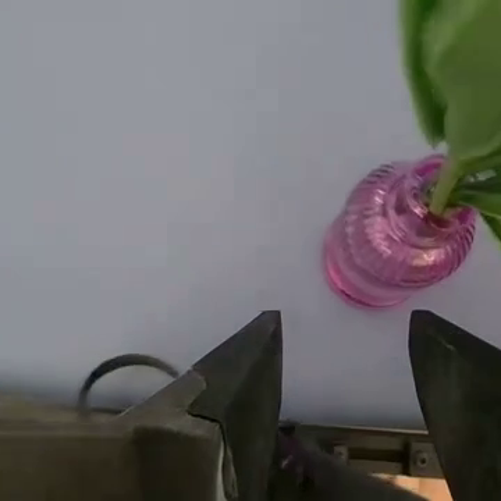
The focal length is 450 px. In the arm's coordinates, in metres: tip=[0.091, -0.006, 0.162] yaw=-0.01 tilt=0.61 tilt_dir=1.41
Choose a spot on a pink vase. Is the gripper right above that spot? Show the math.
Pink vase: at (395, 251)
Spot straight below the gripper: (295, 355)
Error right in the picture: about 0.037 m
Error up in the picture: about 0.041 m
Picture right, in the arm's axes = (cos(yaw), sin(yaw)) = (cos(-0.01), sin(-0.01)) = (1.000, -0.010)
Picture up, in the arm's axes = (-sin(yaw), cos(yaw)) = (0.010, 1.000)
Move = error right * picture right + error up * picture up = 0.037 * (1.000, -0.010) + 0.041 * (0.010, 1.000) = (0.037, 0.041) m
Target = tip + move = (0.091, -0.006) + (0.037, 0.041) = (0.128, 0.035) m
Distance to move = sqrt(0.037^2 + 0.041^2) = 0.055 m
Lined up (within 0.02 m)? 0.055 >= 0.02, so no
